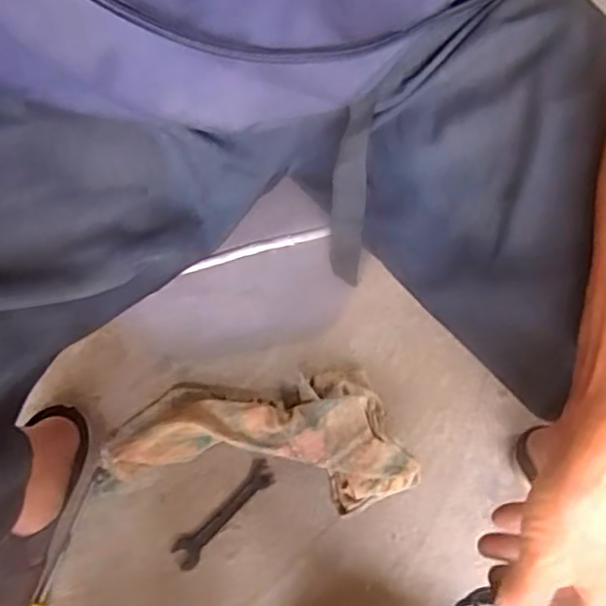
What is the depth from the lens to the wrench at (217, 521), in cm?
72.4
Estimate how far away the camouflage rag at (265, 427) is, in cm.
72.0
